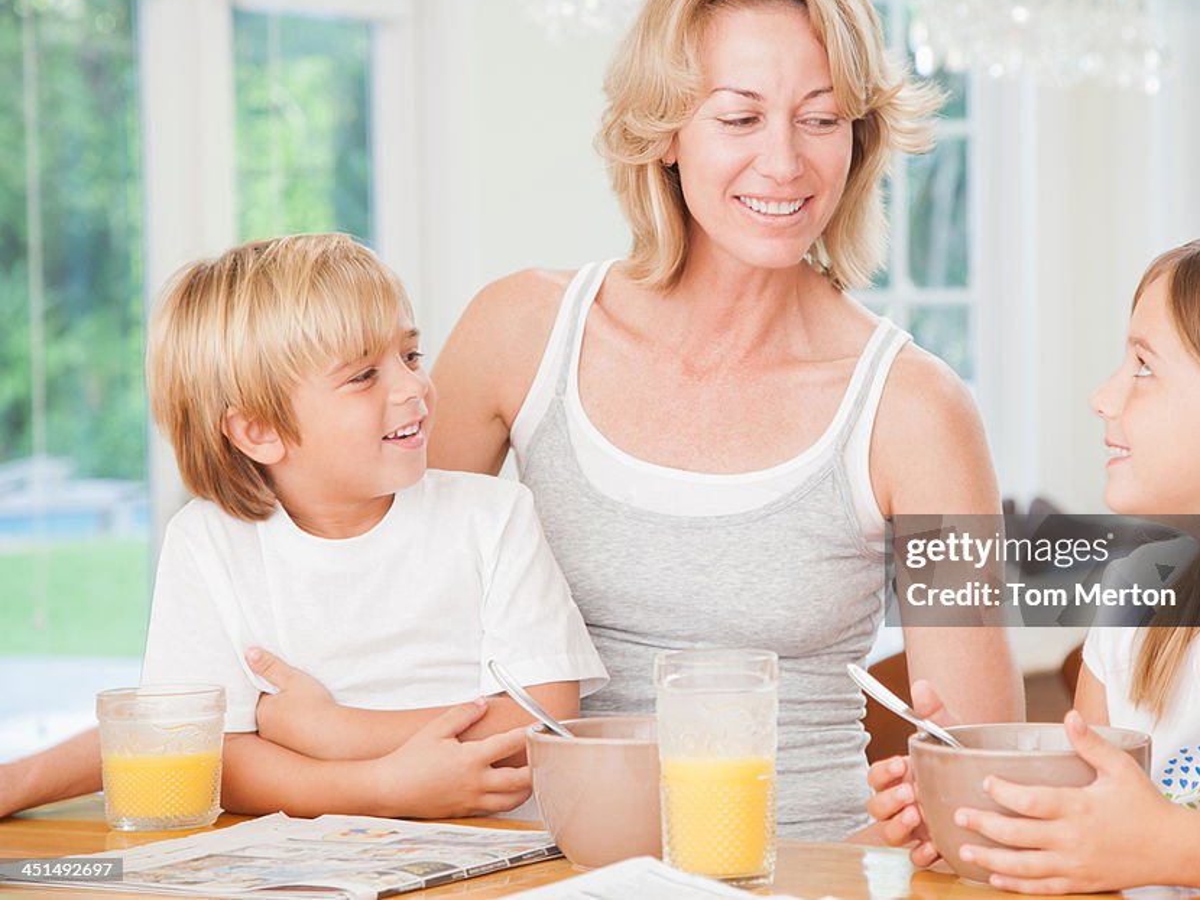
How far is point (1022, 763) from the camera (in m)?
2.12
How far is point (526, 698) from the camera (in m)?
2.21
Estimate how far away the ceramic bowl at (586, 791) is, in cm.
215.5
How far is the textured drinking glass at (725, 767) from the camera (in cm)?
211.9
